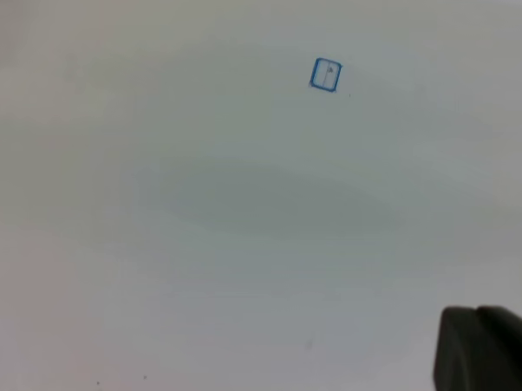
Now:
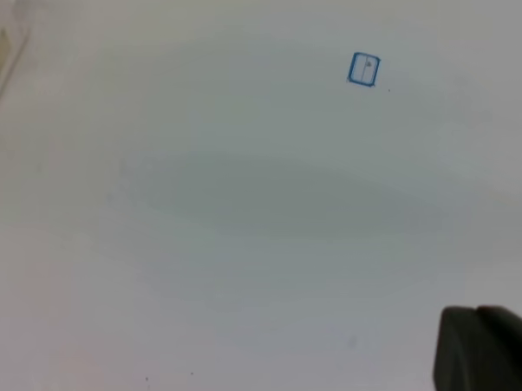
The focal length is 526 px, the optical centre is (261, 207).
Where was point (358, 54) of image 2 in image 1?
[320, 59]
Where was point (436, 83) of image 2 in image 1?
[396, 90]
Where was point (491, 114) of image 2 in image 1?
[449, 120]
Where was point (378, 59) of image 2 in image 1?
[340, 65]
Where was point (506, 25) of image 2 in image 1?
[464, 34]
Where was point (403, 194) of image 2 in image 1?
[364, 199]
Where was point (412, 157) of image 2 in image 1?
[372, 162]
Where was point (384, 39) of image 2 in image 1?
[346, 45]
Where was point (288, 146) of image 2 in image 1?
[250, 150]
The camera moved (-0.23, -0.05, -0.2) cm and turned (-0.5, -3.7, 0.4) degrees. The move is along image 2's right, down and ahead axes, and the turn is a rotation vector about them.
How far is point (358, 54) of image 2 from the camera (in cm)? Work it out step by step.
Same point in image 1: (320, 59)
Lens distortion: small
With the camera's turn undone = (320, 59) rotated by (0.5, 3.7, -0.4) degrees = (354, 52)
Shift in x = 354 - 358 = -4 px, too small to triangulate
Estimated depth ≈ 30.3 cm
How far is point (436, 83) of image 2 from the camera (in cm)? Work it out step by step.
Same point in image 1: (396, 90)
Lens distortion: small
With the camera's turn undone = (396, 90) rotated by (0.5, 3.7, -0.4) degrees = (432, 82)
Shift in x = 432 - 436 = -4 px, too small to triangulate
Estimated depth ≈ 29.8 cm
